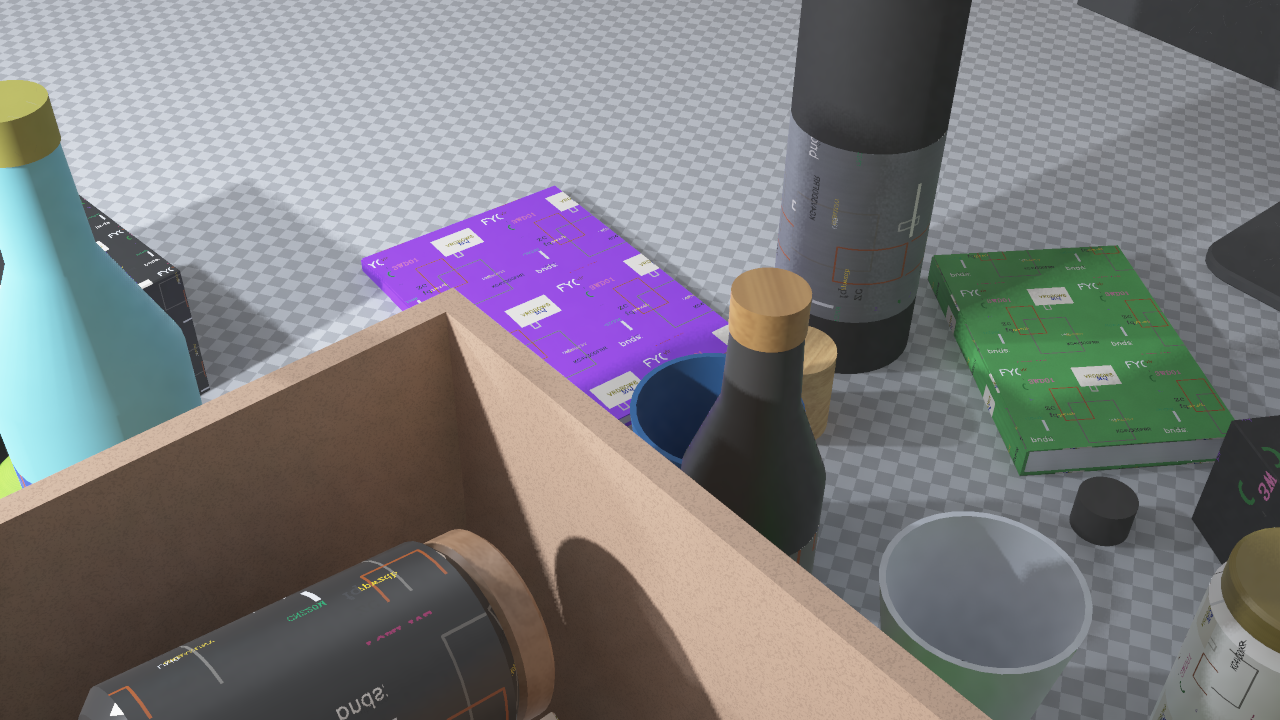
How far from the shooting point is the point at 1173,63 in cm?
113.2

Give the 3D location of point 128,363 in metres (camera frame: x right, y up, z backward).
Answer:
(-0.192, -0.001, -0.501)

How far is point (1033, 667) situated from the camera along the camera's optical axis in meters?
0.538

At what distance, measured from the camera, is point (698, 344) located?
0.817 m

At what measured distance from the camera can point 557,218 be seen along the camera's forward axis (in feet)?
3.018

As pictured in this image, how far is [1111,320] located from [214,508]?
0.574 m

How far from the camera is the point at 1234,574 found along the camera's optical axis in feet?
1.713

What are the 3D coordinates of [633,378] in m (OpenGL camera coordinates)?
(-0.004, -0.011, -0.792)

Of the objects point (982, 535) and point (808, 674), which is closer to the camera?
point (808, 674)

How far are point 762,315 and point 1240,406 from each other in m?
0.447

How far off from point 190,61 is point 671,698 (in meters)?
0.816

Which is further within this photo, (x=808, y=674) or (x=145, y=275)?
(x=145, y=275)

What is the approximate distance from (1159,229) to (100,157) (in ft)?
2.528

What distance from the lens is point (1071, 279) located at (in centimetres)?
85.8

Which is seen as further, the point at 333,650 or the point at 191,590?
the point at 191,590

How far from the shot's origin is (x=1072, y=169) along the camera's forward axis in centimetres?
99.8

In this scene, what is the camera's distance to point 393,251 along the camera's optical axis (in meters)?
0.887

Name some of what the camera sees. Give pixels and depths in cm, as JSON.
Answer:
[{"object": "cylinder", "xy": [1103, 511], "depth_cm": 69.9}, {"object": "jar", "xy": [362, 649], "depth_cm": 40.9}]
